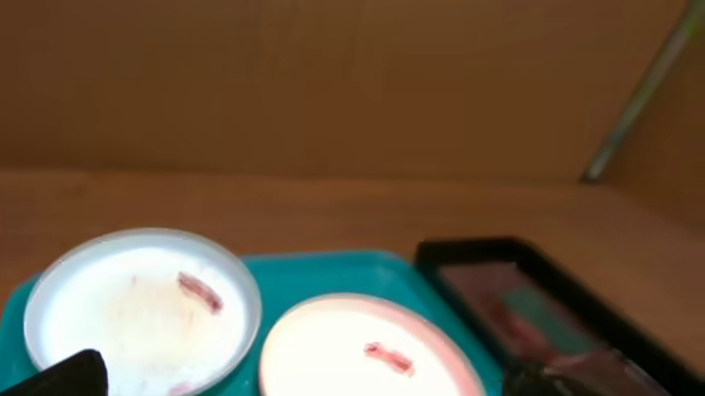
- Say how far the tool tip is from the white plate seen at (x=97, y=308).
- Approx. 309 millimetres.
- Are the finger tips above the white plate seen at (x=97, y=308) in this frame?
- No.
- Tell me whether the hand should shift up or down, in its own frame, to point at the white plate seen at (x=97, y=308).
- Down.
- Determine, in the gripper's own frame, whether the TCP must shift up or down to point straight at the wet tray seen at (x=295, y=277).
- Down.
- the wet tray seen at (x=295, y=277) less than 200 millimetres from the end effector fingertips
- No.
